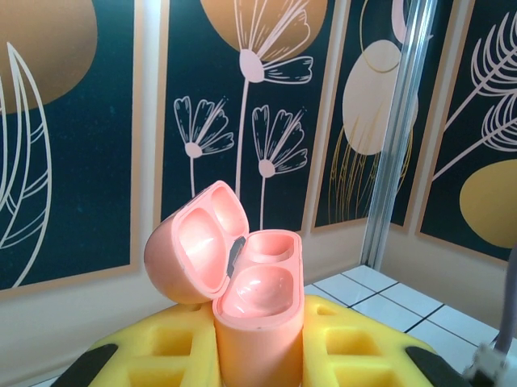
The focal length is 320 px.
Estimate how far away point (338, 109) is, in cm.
64.8
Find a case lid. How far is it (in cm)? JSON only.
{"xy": [195, 274], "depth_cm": 6.8}
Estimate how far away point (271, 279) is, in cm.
8.6
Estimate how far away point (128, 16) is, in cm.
37.2
